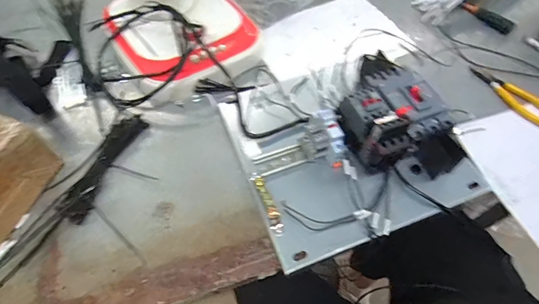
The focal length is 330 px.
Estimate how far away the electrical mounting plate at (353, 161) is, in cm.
49.1
